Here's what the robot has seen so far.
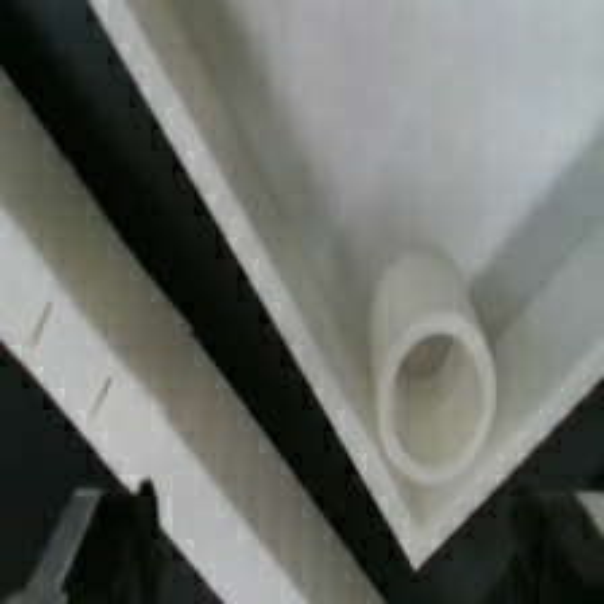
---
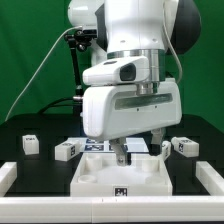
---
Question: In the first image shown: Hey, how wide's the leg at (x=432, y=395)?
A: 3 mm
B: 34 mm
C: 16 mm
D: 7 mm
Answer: B

